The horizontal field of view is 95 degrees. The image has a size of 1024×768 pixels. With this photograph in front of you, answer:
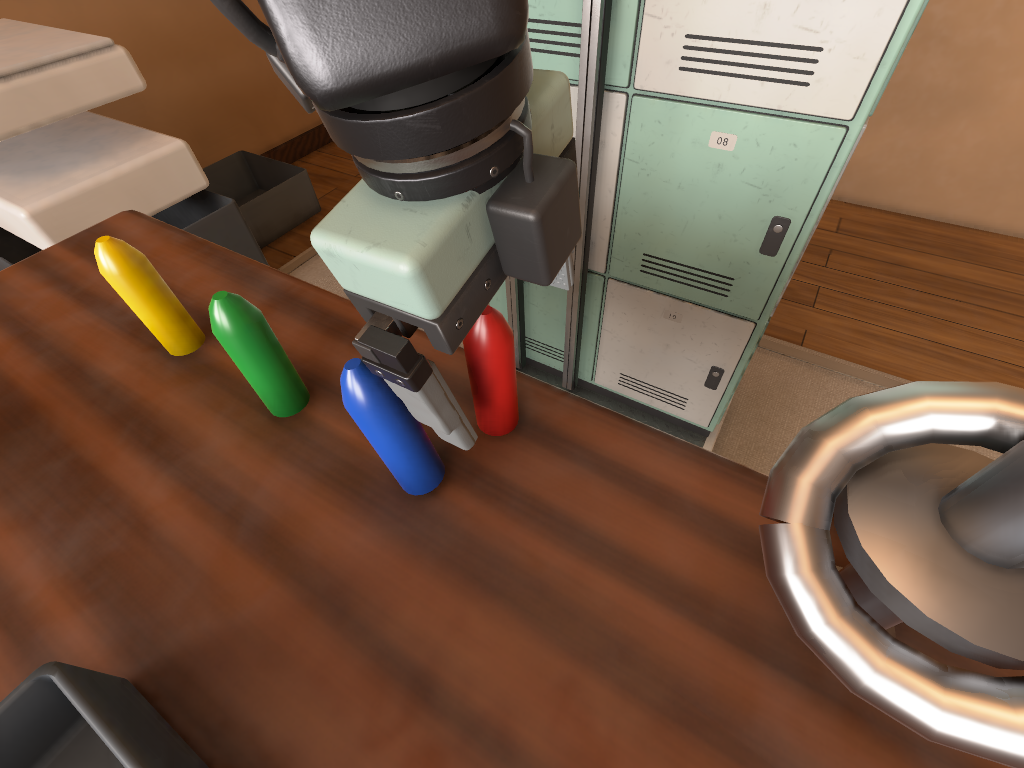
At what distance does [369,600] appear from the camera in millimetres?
241

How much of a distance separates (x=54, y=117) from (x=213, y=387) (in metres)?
1.275

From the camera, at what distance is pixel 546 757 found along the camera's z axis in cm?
19.7

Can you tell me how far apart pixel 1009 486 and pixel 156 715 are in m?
0.324

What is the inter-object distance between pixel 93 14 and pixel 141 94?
243 millimetres

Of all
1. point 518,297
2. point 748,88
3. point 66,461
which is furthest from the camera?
point 518,297

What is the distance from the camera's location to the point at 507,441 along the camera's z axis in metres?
0.300

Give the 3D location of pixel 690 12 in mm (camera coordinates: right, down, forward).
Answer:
(204, -425, 537)

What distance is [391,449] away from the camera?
24.3 cm

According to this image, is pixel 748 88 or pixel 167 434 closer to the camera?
pixel 167 434

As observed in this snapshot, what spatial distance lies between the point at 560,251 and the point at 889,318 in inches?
67.88

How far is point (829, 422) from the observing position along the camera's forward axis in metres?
0.166

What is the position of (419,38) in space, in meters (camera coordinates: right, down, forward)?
(-0.023, -0.087, 0.118)

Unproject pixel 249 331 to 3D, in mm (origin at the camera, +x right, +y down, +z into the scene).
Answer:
(-149, -30, 266)

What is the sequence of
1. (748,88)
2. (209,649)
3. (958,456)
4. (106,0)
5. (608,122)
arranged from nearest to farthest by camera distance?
(958,456), (209,649), (748,88), (608,122), (106,0)

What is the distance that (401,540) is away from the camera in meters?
0.261

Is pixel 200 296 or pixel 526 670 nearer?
pixel 526 670

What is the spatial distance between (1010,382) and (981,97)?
37.58 inches

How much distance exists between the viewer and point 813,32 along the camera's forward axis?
495 millimetres

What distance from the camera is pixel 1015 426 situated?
14.1 cm

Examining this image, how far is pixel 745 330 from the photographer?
780mm

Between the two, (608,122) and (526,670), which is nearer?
(526,670)

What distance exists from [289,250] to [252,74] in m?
0.905
